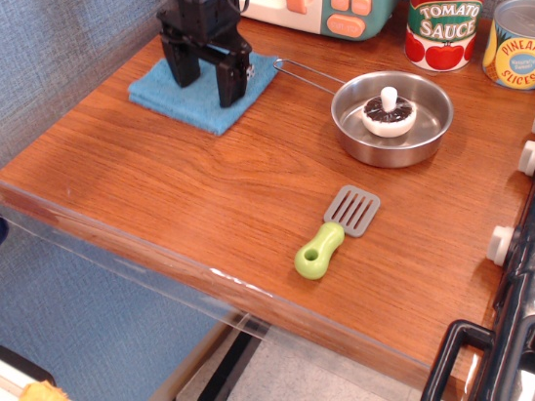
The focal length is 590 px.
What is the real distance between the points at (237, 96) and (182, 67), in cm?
6.0
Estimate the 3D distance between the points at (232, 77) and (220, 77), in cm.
1.1
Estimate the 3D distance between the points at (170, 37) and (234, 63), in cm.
7.4
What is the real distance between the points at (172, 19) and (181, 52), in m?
0.030
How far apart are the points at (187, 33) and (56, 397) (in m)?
0.321
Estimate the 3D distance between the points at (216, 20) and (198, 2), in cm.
2.6
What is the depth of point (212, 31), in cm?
49.8
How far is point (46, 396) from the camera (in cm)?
26.6
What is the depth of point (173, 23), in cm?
51.7
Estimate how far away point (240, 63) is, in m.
0.496
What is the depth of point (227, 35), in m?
0.500
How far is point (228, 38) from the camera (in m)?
0.496
